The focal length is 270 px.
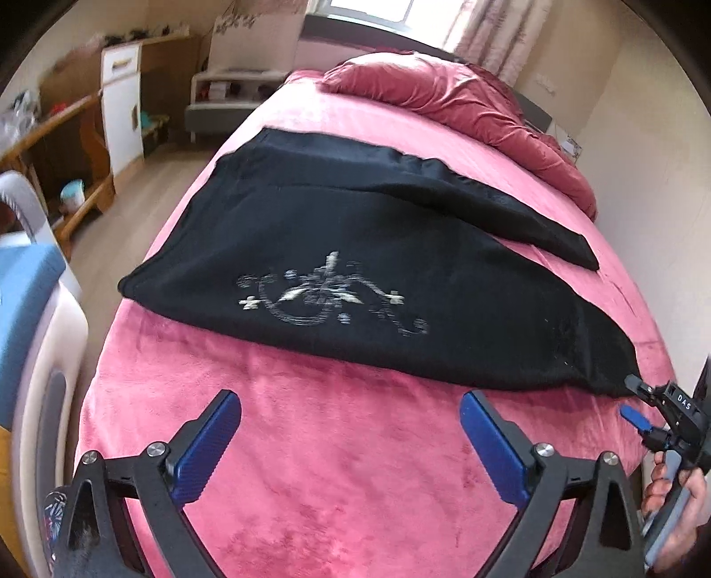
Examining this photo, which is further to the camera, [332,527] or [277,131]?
[277,131]

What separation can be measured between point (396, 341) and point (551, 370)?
7.80 inches

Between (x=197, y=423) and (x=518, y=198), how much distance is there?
74.0cm

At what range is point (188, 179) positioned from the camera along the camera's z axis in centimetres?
99.1

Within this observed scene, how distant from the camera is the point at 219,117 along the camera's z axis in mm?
1061

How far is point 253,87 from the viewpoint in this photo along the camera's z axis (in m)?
1.121

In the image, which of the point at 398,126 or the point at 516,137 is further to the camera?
the point at 516,137

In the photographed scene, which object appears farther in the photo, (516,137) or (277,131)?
(516,137)

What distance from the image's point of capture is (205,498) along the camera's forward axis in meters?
0.120

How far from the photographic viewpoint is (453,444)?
0.182 metres

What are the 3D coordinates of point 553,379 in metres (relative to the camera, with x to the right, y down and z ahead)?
(0.226, 0.076, 0.233)

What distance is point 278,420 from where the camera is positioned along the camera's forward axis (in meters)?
0.164

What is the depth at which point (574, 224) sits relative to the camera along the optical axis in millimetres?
682

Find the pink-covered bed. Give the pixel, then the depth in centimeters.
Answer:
[338, 445], 16.4 centimeters

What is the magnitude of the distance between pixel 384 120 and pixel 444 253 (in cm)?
56.0

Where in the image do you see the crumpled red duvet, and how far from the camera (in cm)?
(462, 102), 78.1 cm

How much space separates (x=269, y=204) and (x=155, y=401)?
0.211 m

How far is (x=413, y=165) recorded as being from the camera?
15.37 inches

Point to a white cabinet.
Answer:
(121, 106)

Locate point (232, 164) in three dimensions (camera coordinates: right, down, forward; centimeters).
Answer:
(-15.0, -18.7, 29.1)
